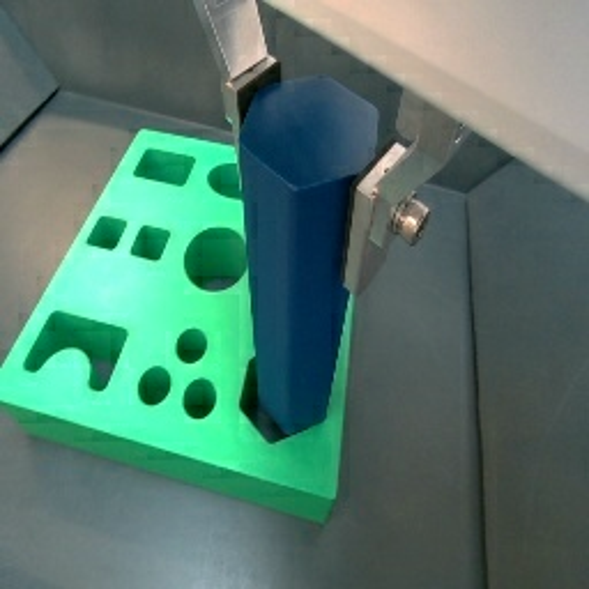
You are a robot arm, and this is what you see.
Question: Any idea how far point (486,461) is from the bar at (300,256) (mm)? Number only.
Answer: 223

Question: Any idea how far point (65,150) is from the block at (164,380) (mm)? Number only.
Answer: 301

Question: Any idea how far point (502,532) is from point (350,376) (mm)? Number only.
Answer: 130

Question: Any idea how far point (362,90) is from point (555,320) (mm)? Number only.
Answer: 254

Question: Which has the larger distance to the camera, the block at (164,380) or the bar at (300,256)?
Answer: block

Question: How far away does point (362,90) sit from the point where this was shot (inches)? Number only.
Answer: 15.5

